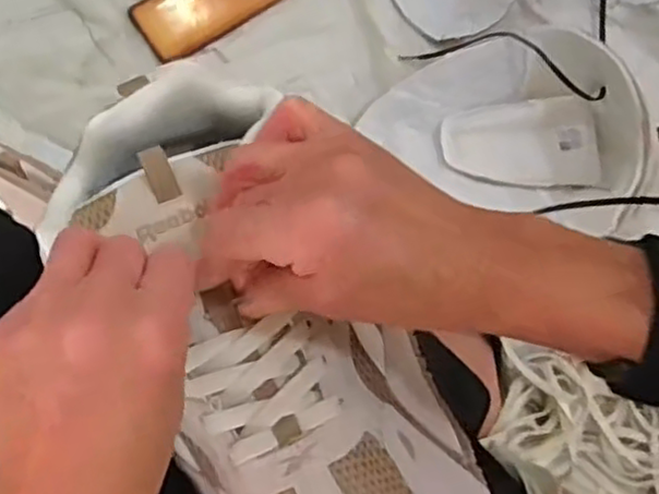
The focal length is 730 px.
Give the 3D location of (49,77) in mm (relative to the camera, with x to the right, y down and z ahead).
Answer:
(-275, -166, 678)

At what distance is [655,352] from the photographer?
0.263 meters

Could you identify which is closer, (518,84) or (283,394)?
(283,394)

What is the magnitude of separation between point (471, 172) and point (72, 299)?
0.545 meters

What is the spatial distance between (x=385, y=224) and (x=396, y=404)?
0.106m

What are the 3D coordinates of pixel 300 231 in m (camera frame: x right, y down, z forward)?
(-0.011, -0.006, 0.251)

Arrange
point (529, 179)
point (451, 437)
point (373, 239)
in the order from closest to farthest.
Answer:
point (373, 239)
point (451, 437)
point (529, 179)

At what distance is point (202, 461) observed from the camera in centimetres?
31.5

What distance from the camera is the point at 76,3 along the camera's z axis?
2.250 feet

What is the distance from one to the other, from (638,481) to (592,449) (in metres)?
0.042

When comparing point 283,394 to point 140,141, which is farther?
point 140,141

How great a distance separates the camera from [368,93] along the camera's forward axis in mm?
724

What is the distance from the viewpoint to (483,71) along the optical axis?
71.1 centimetres

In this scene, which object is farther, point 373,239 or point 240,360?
point 240,360

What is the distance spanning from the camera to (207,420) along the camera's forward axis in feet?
0.973

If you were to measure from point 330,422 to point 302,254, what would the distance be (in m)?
0.082

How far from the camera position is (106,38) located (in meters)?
0.696

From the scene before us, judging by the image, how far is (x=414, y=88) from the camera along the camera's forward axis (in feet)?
2.296

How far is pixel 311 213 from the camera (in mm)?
249

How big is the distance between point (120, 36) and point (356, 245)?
1.770 feet

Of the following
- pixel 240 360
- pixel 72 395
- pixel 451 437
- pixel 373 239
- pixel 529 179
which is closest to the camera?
pixel 72 395

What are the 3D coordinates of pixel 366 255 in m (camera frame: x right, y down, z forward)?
(0.012, 0.002, 0.257)

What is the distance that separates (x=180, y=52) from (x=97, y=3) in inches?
3.79
